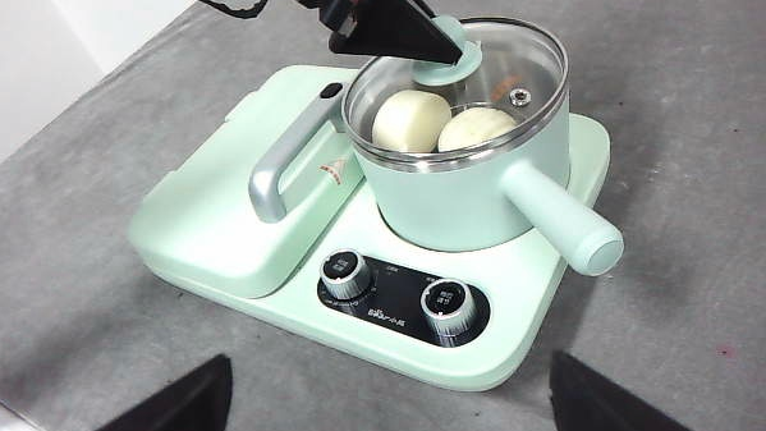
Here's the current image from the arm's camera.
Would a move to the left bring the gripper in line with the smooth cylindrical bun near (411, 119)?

Nope

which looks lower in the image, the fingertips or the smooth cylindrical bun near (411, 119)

The fingertips

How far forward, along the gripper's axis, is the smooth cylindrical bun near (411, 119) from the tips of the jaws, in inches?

12.6

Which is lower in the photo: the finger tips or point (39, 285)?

The finger tips

